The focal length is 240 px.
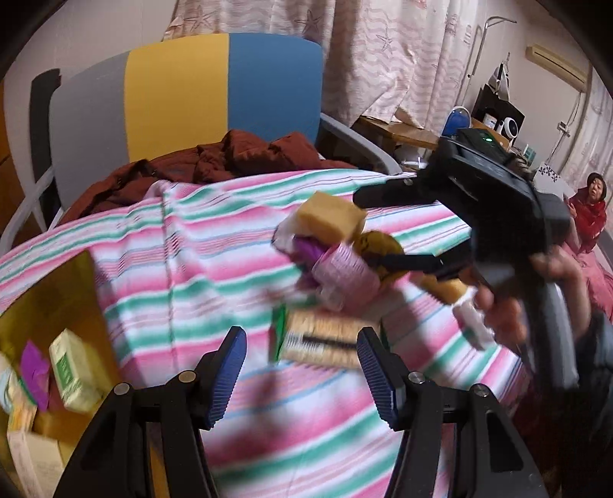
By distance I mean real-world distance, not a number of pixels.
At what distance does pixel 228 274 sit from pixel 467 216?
0.234 metres

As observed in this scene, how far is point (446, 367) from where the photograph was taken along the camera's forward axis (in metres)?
0.211

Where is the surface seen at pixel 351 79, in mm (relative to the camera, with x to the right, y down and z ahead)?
(204, -756, 703)

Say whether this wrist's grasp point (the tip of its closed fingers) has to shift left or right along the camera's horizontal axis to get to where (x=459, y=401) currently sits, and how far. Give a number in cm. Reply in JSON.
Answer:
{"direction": "right", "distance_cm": 5.8}

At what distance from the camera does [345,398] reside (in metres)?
0.183

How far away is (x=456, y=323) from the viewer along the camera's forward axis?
0.831ft

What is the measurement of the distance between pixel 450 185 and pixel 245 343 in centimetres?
14.6

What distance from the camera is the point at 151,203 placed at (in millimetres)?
319

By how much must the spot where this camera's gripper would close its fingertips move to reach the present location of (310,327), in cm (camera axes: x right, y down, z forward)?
(0.9, 1.9, 7.8)

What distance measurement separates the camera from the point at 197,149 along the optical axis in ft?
2.175

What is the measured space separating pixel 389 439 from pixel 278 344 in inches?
5.36

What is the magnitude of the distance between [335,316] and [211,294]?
12.3 centimetres

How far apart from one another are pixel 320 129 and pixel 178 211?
2.588 feet

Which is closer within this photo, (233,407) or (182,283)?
(233,407)

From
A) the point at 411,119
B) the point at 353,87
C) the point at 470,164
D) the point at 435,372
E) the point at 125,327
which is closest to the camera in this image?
the point at 470,164

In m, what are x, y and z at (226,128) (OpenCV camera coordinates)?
(-0.268, -0.500, 0.708)

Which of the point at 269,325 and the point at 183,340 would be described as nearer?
the point at 183,340

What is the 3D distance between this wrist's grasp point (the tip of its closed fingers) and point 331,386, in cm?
9.6

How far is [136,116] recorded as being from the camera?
533 mm

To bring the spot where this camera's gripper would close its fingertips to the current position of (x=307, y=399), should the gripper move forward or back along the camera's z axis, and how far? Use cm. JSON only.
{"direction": "forward", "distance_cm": 4.8}

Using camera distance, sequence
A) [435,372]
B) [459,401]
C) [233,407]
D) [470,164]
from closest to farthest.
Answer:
[459,401] < [470,164] < [233,407] < [435,372]

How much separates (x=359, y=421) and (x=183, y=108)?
36.24 inches

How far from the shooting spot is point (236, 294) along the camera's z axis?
23.9cm

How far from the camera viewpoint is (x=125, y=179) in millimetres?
446

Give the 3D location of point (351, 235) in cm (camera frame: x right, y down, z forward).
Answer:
(5.5, -3.5, 24.9)

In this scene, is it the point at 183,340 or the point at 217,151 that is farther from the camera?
the point at 217,151

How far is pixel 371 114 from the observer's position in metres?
0.837
